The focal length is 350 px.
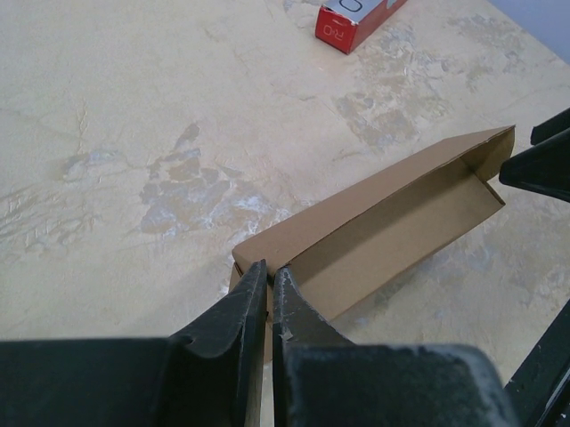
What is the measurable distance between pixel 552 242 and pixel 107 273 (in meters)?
0.41

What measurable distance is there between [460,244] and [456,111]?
0.18 m

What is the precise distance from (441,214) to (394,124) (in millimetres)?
189

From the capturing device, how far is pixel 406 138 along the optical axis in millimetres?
371

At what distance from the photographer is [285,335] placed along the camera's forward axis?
7.7 centimetres

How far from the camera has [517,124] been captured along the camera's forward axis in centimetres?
42.0

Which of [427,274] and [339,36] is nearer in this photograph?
[427,274]

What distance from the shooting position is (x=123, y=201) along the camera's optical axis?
277 mm

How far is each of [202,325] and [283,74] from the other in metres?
0.35

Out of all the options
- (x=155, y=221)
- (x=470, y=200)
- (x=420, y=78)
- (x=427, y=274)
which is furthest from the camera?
(x=420, y=78)

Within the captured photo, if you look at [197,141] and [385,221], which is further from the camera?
[197,141]

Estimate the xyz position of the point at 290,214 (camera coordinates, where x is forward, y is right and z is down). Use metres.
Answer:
(0.301, 0.000, -0.001)

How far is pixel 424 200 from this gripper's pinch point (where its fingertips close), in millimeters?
119

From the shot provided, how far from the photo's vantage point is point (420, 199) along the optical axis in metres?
0.22

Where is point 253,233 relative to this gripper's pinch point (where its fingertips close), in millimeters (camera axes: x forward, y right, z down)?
(138, -22, -10)

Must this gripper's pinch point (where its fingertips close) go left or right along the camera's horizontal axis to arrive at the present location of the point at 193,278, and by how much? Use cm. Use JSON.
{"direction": "left", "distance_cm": 6.5}

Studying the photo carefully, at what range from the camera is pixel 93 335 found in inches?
9.05

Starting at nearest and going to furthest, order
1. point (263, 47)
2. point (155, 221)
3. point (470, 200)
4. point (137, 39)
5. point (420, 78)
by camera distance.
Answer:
point (470, 200) < point (155, 221) < point (137, 39) < point (263, 47) < point (420, 78)

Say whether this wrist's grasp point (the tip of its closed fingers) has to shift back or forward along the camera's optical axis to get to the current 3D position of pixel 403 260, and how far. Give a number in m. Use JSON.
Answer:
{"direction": "forward", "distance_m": 0.050}

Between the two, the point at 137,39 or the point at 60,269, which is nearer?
the point at 60,269

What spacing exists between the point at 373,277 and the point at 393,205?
0.159 ft

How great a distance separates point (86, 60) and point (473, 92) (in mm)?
438

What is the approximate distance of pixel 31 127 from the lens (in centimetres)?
29.0

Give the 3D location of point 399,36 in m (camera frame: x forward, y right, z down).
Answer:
(0.454, 0.144, -0.238)

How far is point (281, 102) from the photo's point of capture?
1.177 ft

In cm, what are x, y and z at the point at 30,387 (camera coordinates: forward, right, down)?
(3.1, -2.3, 1.5)

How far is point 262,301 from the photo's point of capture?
102 millimetres
